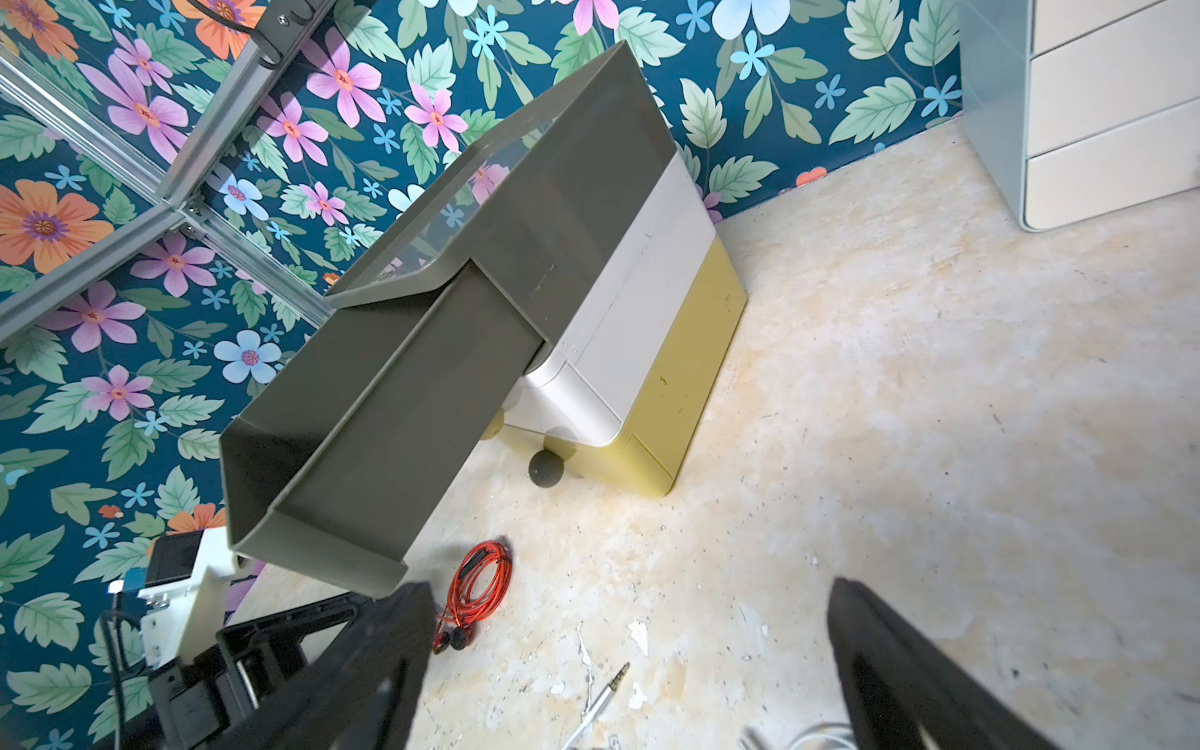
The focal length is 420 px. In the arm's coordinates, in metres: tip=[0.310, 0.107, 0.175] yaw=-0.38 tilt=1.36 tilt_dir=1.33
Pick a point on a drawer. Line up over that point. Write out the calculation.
Drawer: at (1081, 167)
Spot straight below the gripper: (822, 743)
Offset right in the picture ~ 0.237 m
Offset up in the picture ~ 0.219 m
Picture right, in the arm's axes = (cos(yaw), sin(yaw)) = (cos(-0.38), sin(-0.38)) = (0.929, -0.371)
Picture up, in the arm's axes = (-sin(yaw), cos(yaw)) = (0.371, 0.929)
Move = offset right * picture right + offset up * picture up = 0.237 * (0.929, -0.371) + 0.219 * (0.371, 0.929) = (0.301, 0.116) m
Target = tip + move = (0.310, 0.107) + (0.301, 0.116) = (0.611, 0.223) m
Distance to move = sqrt(0.301**2 + 0.116**2) = 0.323 m
Lined up to begin with (within 0.02 m)? 0.323 >= 0.02, so no
